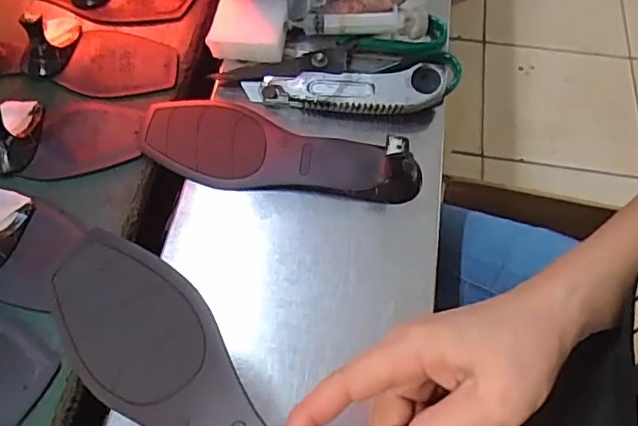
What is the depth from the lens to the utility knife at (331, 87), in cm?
44.1
